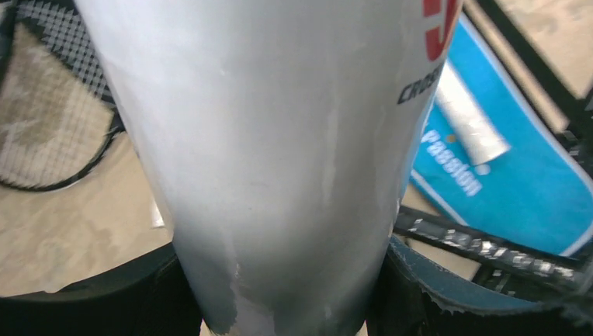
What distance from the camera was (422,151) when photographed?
298 millimetres

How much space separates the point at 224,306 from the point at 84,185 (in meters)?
0.347

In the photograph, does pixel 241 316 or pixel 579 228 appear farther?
pixel 579 228

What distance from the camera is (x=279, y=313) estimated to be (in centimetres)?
8.5

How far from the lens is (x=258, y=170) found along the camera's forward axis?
5.8 centimetres

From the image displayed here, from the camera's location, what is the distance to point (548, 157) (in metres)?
0.276

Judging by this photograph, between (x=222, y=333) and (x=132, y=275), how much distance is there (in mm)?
35

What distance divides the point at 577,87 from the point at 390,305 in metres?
0.323

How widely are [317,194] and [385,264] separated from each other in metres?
0.053

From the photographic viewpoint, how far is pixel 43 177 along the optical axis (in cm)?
36.0

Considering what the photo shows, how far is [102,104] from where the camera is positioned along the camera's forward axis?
36.7 cm

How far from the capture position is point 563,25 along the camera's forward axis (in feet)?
0.976

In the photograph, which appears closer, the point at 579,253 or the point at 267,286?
the point at 267,286

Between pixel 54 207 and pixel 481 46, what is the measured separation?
464mm

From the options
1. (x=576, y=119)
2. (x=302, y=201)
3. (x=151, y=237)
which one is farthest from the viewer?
(x=151, y=237)

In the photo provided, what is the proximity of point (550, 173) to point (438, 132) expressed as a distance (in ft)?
0.328

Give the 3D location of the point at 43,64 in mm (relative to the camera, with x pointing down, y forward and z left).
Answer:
(-109, 362, 266)

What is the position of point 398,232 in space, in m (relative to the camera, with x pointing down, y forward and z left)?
(0.052, 0.267, -0.083)

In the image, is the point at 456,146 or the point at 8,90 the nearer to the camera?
the point at 456,146

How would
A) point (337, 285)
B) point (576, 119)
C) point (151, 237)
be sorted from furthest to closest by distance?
point (151, 237)
point (576, 119)
point (337, 285)

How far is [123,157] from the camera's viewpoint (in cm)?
36.1

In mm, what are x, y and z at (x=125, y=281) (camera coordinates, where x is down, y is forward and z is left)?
(26, 79, 40)

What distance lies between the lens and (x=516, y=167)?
0.282 metres
